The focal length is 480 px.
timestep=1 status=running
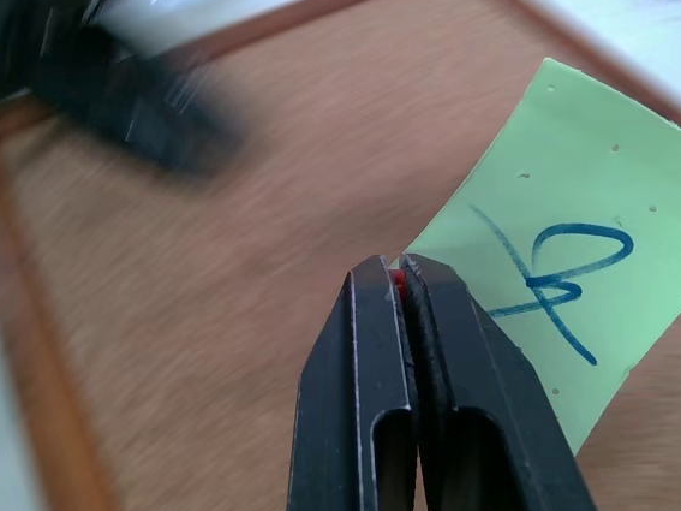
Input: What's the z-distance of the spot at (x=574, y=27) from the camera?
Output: ~27.5 centimetres
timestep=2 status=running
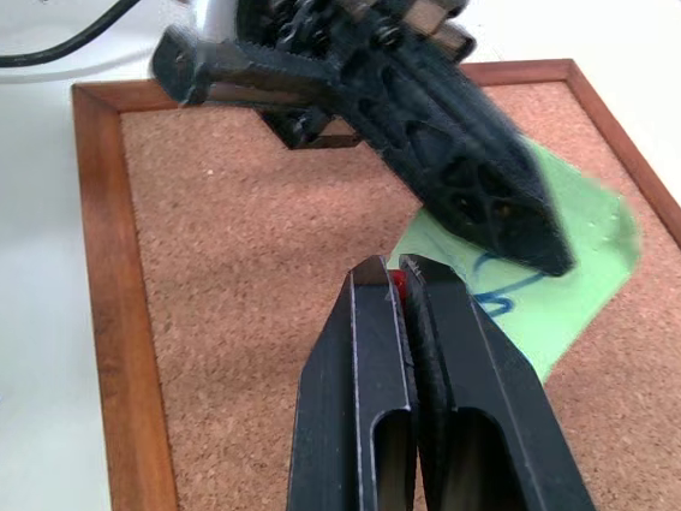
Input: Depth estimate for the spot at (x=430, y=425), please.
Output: ~6.4 centimetres
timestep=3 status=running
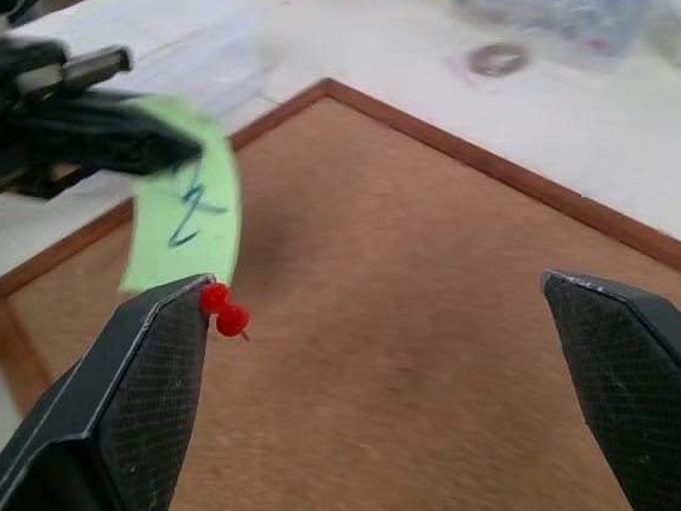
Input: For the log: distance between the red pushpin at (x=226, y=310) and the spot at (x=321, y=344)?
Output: ~13.9 centimetres
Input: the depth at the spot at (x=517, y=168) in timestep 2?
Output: ~11.7 centimetres
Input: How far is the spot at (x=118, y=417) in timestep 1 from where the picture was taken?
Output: ~15.2 centimetres
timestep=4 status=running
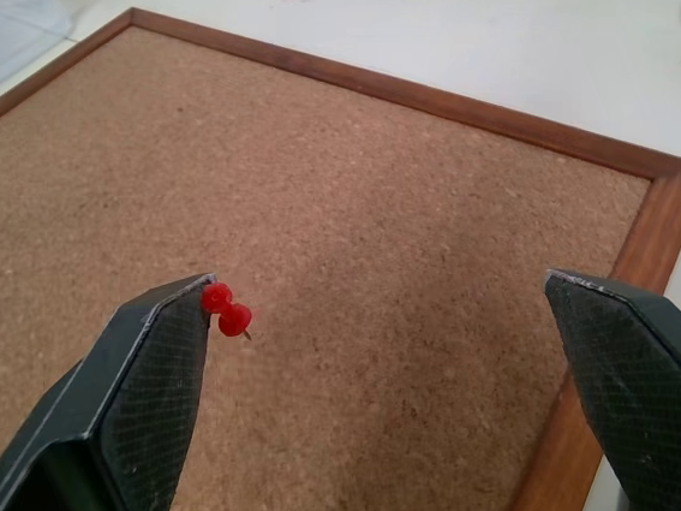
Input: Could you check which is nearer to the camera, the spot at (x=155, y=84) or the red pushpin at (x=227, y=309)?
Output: the red pushpin at (x=227, y=309)
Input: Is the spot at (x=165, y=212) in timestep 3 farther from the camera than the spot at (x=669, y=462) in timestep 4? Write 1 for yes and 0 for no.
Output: 1
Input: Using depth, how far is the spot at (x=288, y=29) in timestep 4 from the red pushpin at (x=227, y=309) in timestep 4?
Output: ~28.1 centimetres
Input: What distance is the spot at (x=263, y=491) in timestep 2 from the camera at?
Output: ~15.1 centimetres
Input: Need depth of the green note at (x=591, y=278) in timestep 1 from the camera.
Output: ~10.8 centimetres
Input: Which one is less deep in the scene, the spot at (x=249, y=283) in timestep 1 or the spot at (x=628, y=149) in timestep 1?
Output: the spot at (x=628, y=149) in timestep 1
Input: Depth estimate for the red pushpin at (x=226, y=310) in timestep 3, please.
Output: ~10.1 centimetres
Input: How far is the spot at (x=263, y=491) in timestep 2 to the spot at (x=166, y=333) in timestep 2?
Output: ~6.3 centimetres
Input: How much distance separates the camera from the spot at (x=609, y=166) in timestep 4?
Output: ~20.4 centimetres
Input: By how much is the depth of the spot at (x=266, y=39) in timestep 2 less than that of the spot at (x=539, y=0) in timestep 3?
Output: 26.3 centimetres
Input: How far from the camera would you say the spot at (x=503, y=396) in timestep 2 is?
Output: ~6.1 centimetres
